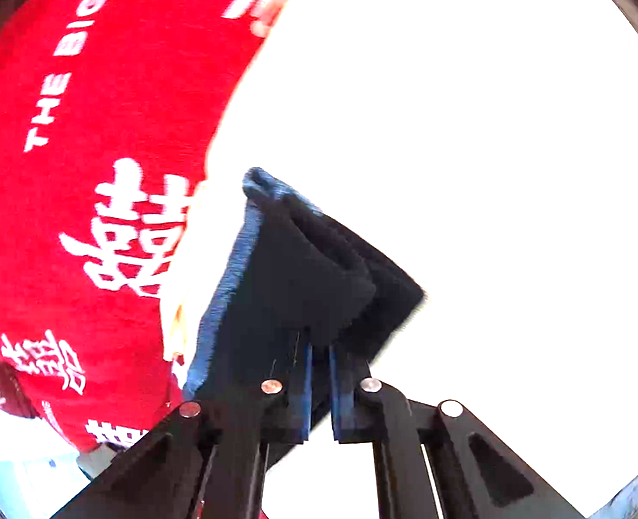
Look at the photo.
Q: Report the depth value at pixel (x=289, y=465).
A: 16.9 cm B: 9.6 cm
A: A
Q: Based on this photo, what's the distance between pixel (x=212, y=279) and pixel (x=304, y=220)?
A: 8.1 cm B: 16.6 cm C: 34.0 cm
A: B
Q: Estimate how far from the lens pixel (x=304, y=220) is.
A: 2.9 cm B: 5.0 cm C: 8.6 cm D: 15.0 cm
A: D
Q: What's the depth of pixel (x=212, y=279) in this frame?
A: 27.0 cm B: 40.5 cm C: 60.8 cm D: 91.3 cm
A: A
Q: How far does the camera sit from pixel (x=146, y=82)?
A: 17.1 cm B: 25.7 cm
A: A
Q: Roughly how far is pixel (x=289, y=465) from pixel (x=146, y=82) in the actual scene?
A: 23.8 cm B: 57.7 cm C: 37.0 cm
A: C
